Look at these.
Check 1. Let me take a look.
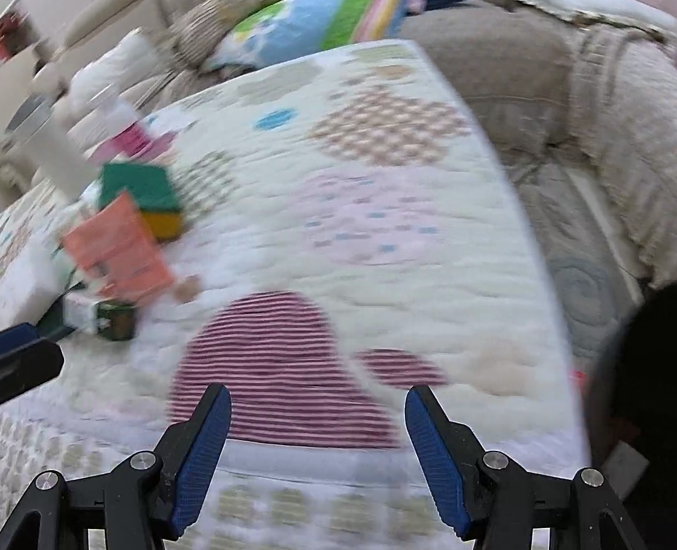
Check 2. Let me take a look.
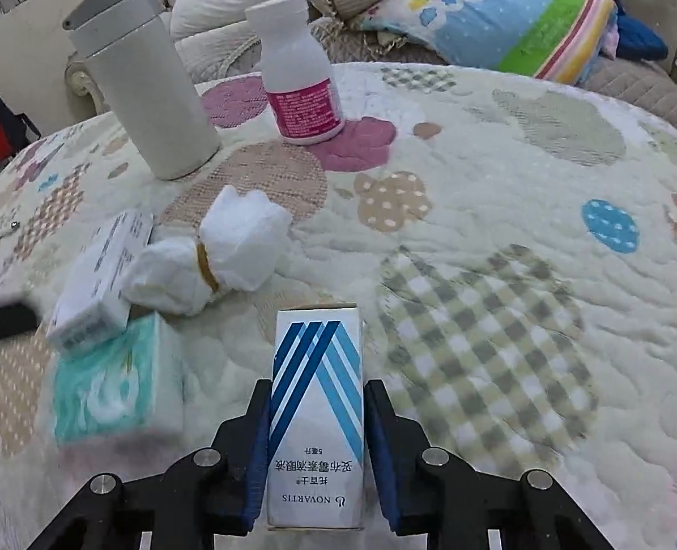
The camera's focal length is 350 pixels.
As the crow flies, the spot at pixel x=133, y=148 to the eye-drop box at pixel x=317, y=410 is 361 mm.
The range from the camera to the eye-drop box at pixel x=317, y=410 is 96 mm.
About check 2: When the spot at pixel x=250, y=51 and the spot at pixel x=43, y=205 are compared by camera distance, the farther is the spot at pixel x=250, y=51.
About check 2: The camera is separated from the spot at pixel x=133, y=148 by 320 mm.
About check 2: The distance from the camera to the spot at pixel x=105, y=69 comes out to 166 mm.
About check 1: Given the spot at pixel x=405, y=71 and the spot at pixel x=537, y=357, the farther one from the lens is the spot at pixel x=405, y=71.
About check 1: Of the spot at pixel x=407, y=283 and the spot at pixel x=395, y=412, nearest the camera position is the spot at pixel x=395, y=412.
